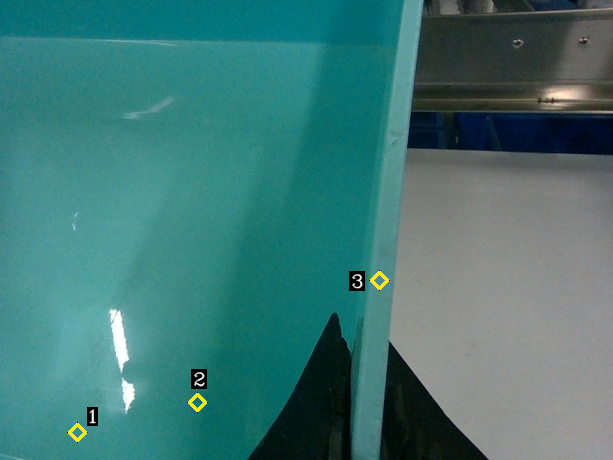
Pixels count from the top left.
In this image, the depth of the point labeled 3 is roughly 7.5 cm.
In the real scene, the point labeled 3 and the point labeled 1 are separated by 16.3 cm, point to point.
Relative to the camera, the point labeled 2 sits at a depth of 16.2 cm.
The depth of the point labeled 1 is 16.4 cm.
